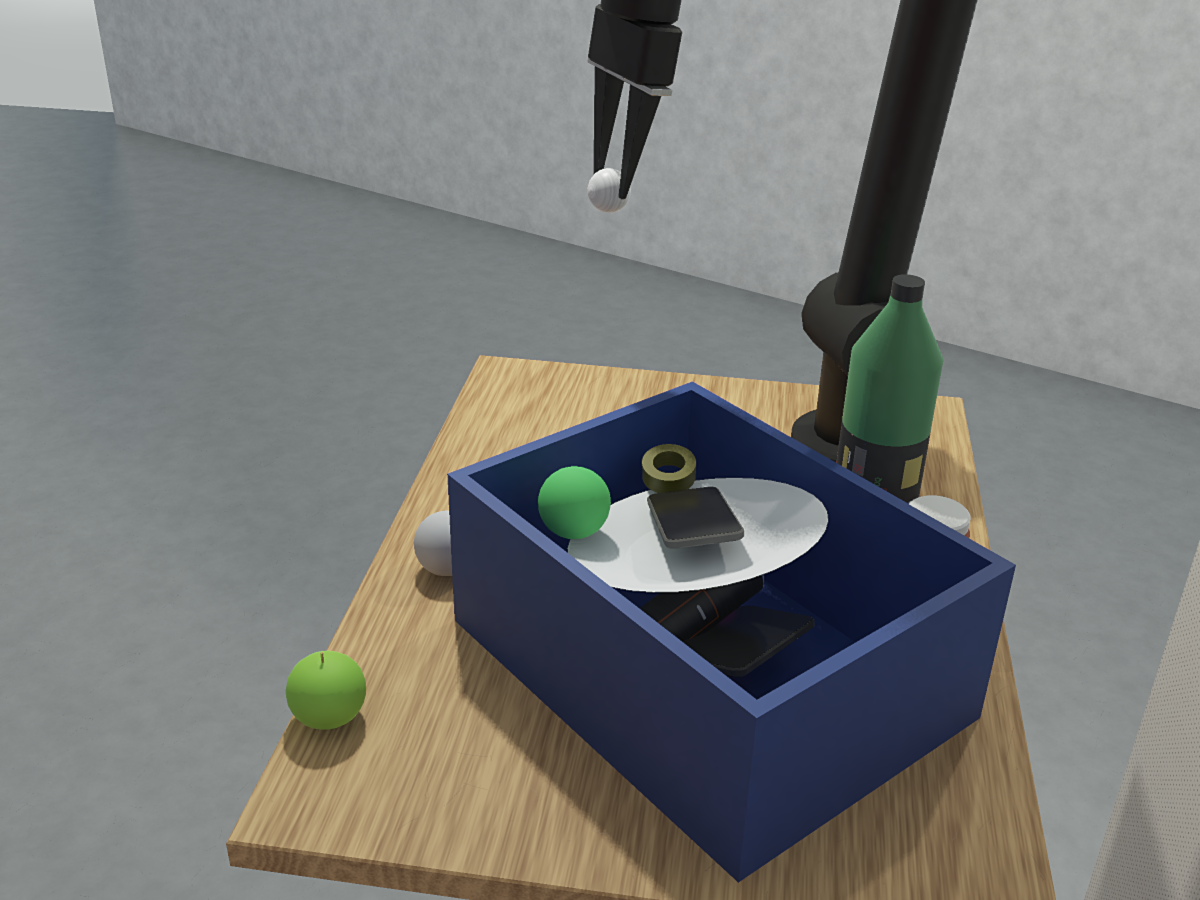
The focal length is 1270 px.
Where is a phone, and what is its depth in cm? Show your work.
Position in the image: (694, 517)
Endpoints: (655, 522), (733, 512)
Apparent span = sqrt((733 - 655)^2 + (522 - 512)^2) = 79 px
Real span: about 7.1 cm
Distance from the camera = focal length * real span / apparent span = 1270 * 7.1 / 79 = 114.1 cm
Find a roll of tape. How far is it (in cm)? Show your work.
Position in the image: (664, 459)
Endpoints: (642, 468), (695, 468)
Apparent span = 695 - 642 = 53 px
Real span: about 5.2 cm
Distance from the camera = focal length * real span / apparent span = 1270 * 5.2 / 53 = 124.6 cm
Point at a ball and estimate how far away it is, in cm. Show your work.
Position in the image: (574, 502)
Endpoints: (538, 503), (610, 503)
Apparent span = 610 - 538 = 72 px
Real span: about 6.5 cm
Distance from the camera = focal length * real span / apparent span = 1270 * 6.5 / 72 = 114.7 cm
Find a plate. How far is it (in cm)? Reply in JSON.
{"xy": [657, 567], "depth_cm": 113.0}
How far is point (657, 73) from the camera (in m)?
1.163
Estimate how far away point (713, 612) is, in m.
1.126
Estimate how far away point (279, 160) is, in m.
5.133
